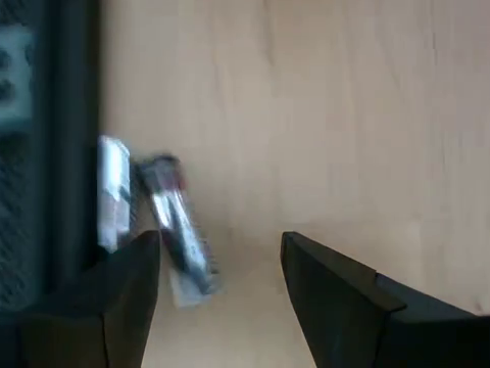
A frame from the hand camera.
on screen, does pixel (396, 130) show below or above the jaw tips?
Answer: above
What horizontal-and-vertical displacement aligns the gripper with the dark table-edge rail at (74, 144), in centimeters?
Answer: 4.9 cm to the left / 3.3 cm up
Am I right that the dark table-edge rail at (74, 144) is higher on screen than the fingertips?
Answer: yes
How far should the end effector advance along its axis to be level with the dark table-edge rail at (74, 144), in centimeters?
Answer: 0.5 cm
